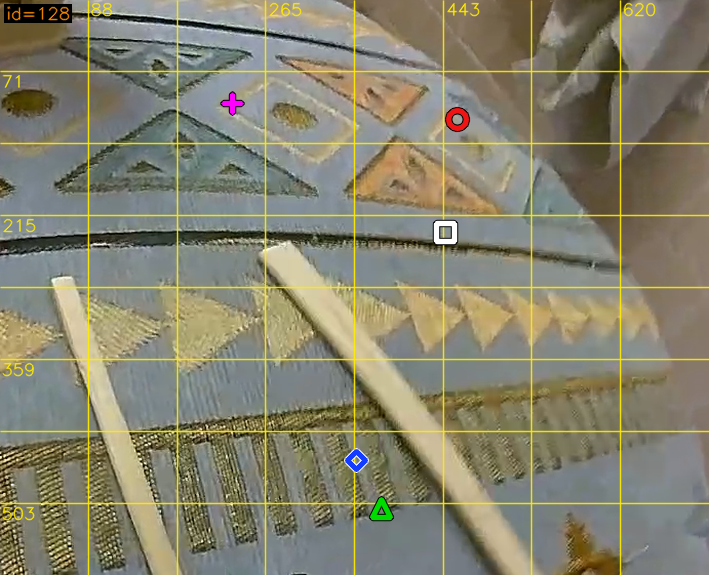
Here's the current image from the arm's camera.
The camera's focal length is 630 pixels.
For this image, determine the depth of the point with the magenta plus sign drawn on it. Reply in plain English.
The point with the magenta plus sign drawn on it sits about 24.0 cm away.
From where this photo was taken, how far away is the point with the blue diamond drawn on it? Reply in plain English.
I'd say 16.7 cm.
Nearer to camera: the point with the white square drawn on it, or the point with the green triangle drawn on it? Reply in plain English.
The point with the green triangle drawn on it is closest.
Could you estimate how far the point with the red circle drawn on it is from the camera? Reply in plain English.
32.4 cm, roughly.
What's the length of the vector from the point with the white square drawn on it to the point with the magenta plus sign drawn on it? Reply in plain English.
Best guess: 9.7 cm.
